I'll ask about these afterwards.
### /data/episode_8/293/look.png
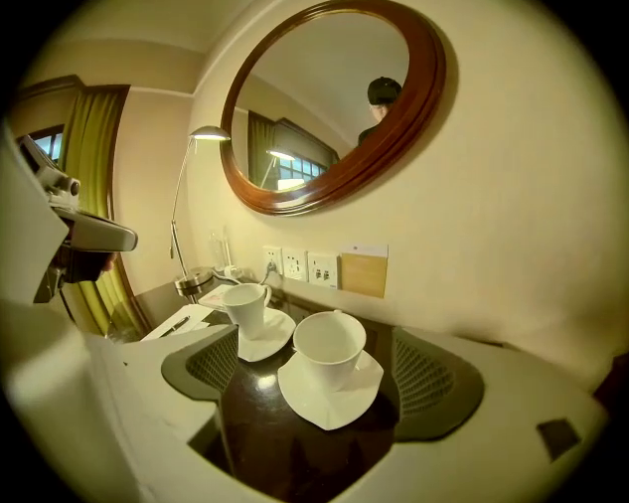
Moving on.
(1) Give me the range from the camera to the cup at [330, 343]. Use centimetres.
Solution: Around 19.2 centimeters.
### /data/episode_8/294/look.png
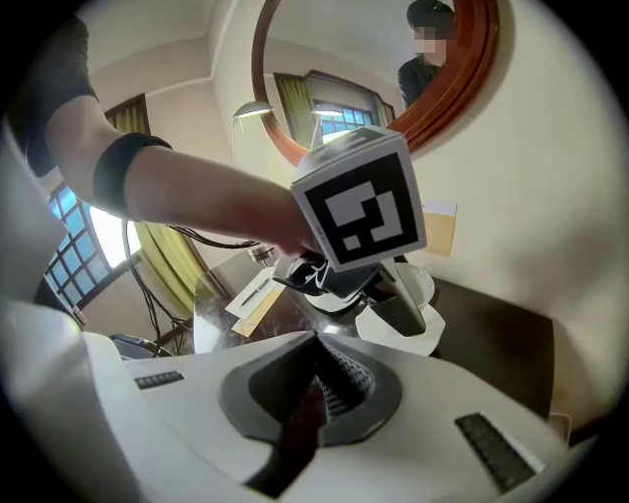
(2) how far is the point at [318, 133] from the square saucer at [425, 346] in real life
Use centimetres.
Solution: Around 54.5 centimeters.
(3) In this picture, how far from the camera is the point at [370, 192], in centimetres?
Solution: Around 8.8 centimeters.
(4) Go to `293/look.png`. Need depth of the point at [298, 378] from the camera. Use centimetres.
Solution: Around 18.3 centimeters.
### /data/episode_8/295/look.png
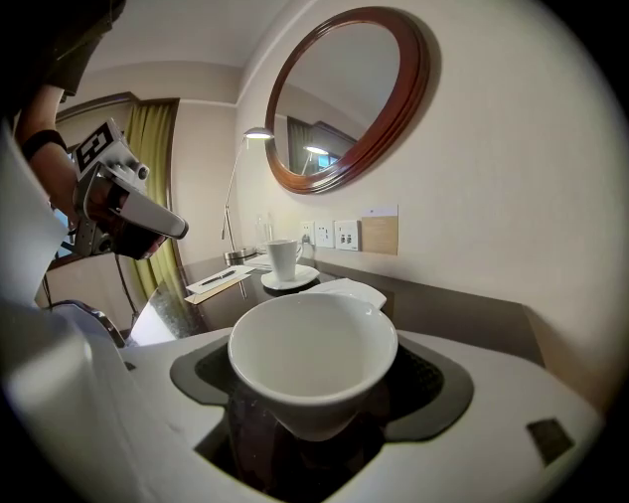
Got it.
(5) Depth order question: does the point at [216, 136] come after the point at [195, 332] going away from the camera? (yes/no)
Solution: Yes.
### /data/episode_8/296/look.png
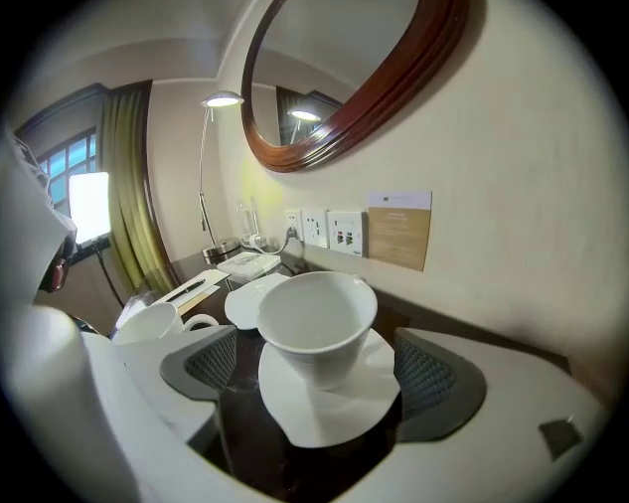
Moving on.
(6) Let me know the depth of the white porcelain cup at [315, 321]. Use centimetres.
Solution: Around 12.9 centimeters.
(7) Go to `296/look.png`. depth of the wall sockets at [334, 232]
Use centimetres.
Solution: Around 31.6 centimeters.
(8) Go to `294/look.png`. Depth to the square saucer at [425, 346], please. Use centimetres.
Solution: Around 17.5 centimeters.
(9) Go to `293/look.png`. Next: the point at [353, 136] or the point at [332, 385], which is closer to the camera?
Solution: The point at [332, 385].
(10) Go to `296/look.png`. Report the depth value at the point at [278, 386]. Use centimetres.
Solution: Around 11.7 centimeters.
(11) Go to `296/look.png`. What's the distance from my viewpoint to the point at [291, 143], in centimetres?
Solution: Around 31.7 centimeters.
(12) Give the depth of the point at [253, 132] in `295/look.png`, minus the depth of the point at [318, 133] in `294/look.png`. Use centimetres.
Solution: 6.4 centimeters.
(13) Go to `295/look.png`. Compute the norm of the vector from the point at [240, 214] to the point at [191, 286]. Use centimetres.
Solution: Around 105.7 centimeters.
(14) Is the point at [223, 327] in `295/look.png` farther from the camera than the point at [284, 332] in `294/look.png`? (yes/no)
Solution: No.
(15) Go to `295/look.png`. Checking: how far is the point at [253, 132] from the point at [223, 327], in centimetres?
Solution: Around 59.3 centimeters.
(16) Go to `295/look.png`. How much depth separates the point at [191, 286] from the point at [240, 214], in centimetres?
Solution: Around 90.7 centimeters.
